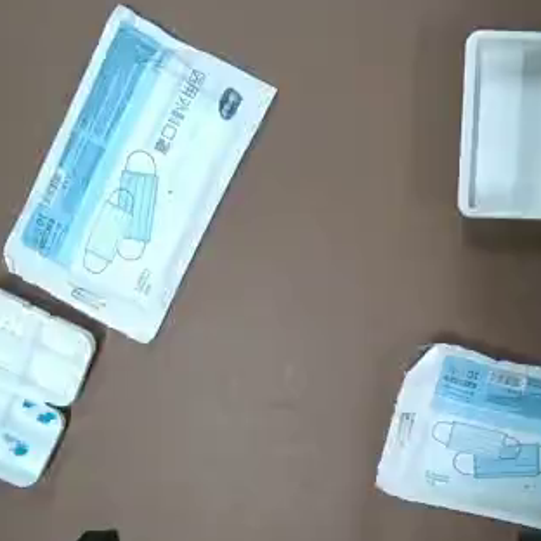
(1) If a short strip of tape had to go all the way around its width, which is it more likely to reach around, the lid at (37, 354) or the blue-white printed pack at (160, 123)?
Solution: the lid
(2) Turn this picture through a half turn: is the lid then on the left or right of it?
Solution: right
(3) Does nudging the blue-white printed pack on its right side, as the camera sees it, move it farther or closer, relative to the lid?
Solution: closer
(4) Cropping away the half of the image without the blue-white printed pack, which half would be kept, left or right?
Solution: left
